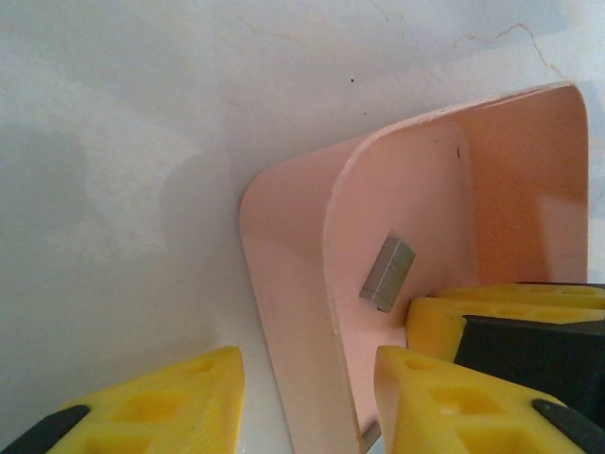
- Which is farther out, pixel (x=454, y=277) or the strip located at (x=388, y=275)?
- Pixel (x=454, y=277)
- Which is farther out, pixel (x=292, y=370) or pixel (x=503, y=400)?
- Pixel (x=292, y=370)
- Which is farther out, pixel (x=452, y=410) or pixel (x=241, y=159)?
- Pixel (x=241, y=159)
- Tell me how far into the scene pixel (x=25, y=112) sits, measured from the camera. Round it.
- Approximately 7 centimeters
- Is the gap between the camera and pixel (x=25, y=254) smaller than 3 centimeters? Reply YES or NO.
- NO
